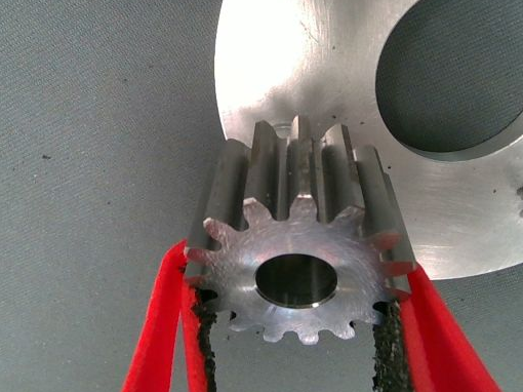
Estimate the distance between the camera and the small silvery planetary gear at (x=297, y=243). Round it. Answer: 7 centimeters.
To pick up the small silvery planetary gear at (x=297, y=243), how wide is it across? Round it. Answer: 4 centimeters.
